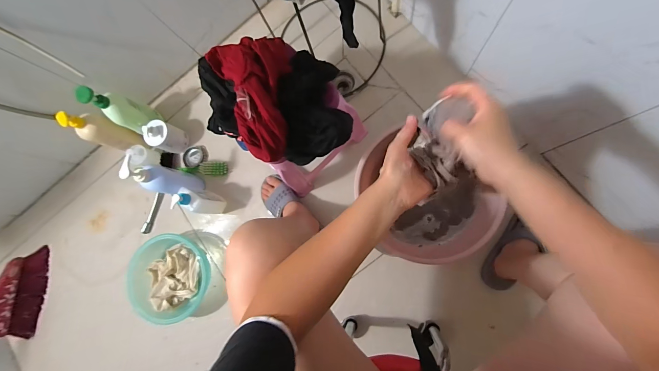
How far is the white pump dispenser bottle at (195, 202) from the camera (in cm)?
85.9
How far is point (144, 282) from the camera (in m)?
0.860
